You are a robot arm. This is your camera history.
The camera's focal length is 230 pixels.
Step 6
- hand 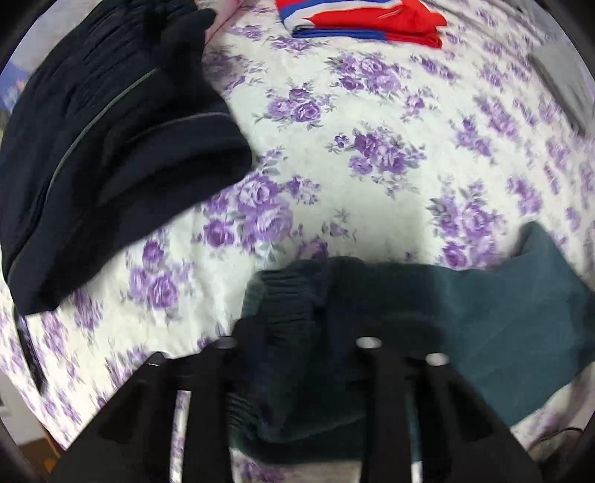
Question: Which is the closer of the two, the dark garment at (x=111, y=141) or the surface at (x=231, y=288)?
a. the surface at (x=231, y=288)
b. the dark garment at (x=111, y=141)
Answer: b

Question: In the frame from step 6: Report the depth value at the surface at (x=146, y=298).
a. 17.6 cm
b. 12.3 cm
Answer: b

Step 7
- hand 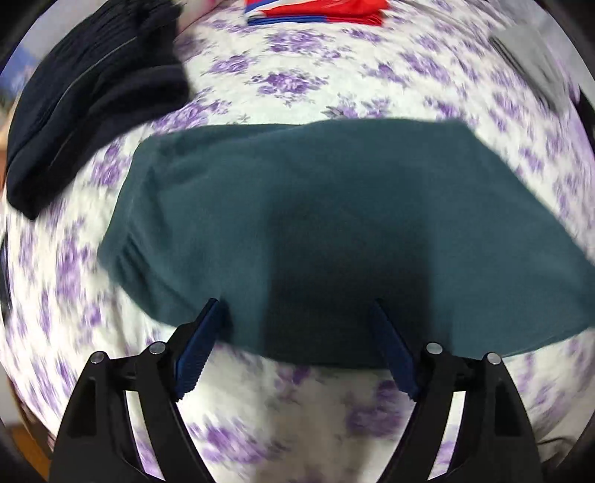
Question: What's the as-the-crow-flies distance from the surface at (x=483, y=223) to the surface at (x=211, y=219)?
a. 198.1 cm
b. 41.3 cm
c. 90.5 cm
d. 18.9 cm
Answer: d

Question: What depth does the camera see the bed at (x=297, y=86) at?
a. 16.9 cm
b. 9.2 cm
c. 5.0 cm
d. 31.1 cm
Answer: a

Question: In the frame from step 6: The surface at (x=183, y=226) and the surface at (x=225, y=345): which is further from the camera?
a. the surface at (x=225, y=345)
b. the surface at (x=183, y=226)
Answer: b

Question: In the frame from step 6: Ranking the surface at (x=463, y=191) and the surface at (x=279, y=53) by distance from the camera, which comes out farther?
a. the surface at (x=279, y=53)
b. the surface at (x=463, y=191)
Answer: a

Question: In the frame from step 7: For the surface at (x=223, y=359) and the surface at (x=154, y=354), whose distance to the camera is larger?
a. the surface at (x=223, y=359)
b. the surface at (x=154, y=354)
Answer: a

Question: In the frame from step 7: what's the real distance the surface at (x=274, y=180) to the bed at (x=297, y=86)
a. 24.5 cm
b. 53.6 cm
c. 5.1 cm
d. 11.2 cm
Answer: d

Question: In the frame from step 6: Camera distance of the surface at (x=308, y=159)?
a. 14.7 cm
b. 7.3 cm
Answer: a

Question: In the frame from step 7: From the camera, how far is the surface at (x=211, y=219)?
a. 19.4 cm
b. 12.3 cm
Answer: b

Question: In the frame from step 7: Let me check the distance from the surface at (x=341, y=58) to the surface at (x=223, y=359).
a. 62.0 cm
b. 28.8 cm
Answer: b

